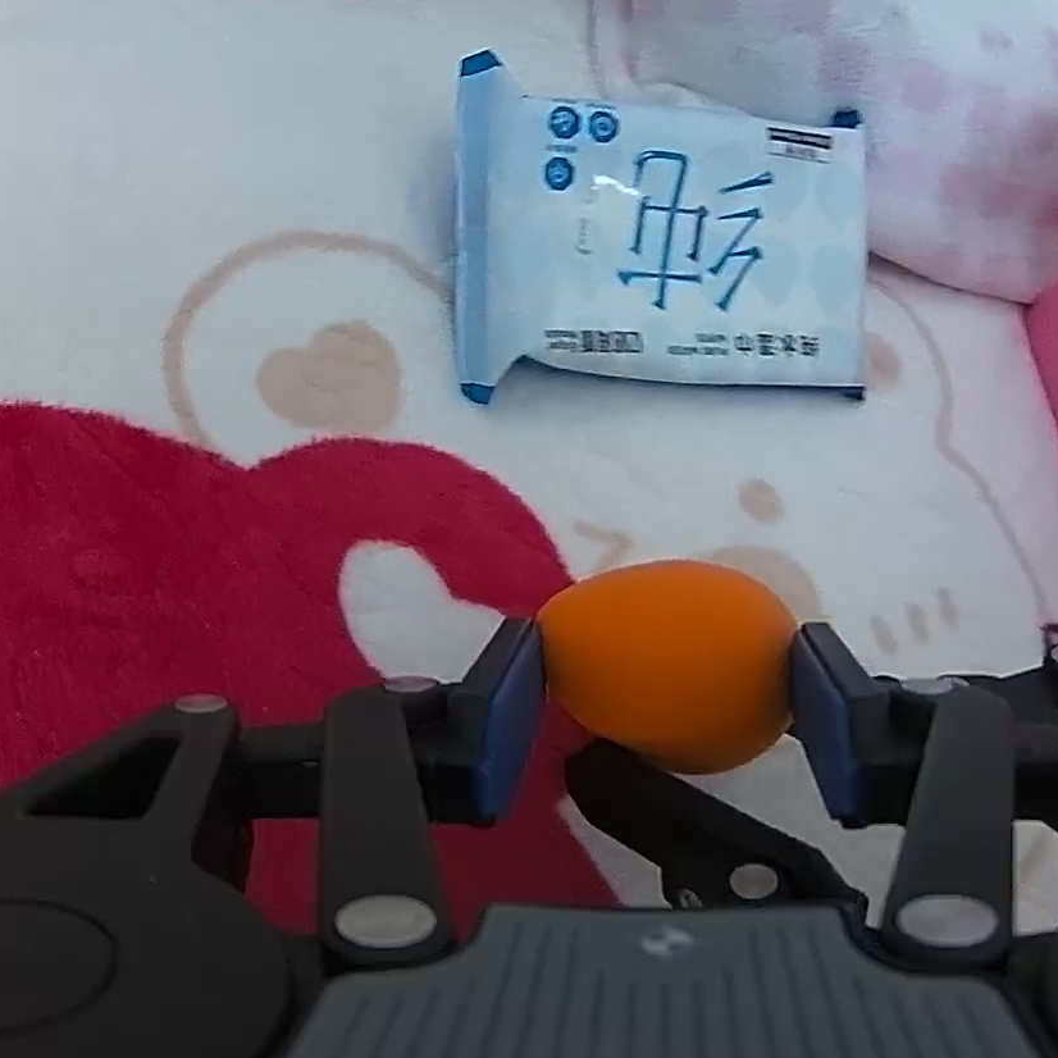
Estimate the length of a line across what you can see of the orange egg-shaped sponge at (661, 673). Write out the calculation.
Physical span: about 3.3 cm
Edges: (654, 756), (672, 561)
Span in the image = sqrt((672 - 654)^2 + (756 - 561)^2) = 196 px
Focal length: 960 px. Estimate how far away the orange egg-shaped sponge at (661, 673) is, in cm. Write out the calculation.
Depth = focal length * physical span / span in the image = 960 * 3.3 / 196 = 16.2 cm
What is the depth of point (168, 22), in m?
0.22
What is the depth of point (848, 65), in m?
0.26
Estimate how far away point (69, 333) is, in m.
0.18
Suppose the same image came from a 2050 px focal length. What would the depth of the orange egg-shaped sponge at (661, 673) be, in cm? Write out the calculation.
Depth = focal length * physical span / span in the image = 2050 * 3.3 / 196 = 34.5 cm
